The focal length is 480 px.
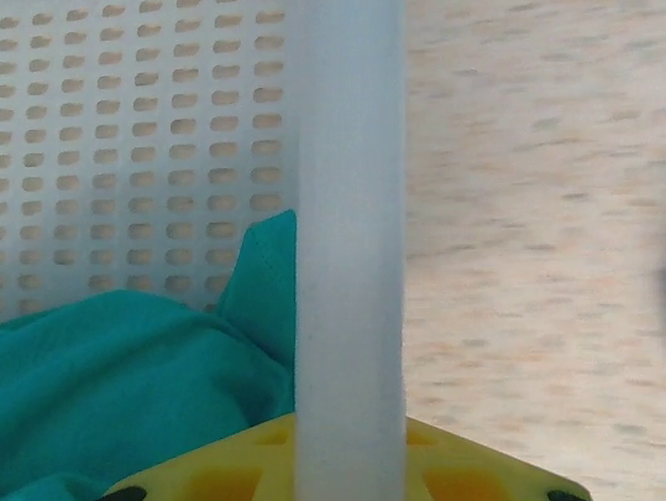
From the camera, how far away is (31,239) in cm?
18.4

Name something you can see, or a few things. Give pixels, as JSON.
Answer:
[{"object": "teal-green garment", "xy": [93, 387]}]

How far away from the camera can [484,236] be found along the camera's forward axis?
0.155 metres

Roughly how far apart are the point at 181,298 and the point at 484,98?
0.125 metres

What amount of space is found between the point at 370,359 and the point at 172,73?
0.521 feet

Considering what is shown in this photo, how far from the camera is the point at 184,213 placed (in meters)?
0.175

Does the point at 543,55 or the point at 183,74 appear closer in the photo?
the point at 543,55

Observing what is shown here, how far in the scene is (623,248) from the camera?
0.145m

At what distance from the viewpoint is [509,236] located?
0.153 metres

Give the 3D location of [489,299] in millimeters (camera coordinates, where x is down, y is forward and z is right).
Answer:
(16, 153, 50)

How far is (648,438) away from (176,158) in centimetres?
18.0

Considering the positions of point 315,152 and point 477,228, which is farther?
point 477,228

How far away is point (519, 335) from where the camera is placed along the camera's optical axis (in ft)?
0.492

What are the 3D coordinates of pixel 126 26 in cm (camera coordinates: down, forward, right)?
(-8.4, 18.2, -7.8)

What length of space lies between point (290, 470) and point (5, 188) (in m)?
0.178

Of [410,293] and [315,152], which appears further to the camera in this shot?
[410,293]

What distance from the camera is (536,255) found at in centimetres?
15.1

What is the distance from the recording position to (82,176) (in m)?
0.182
